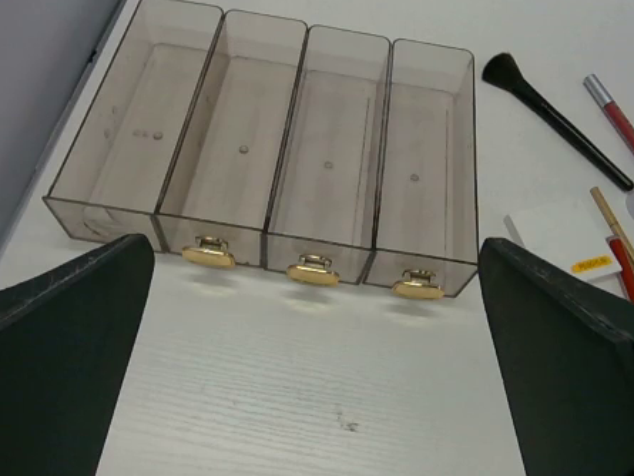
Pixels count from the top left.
Where should a robot be, left or right of the thin gold pencil at pixel (613, 223), to push it away from the side edge of the picture it's nearest?
right
If the gripper slid straight sideways into the thin gold pencil at pixel (613, 223), which side of the thin gold pencil at pixel (613, 223), as the camera sees it, would not take the hit, left or right?
right
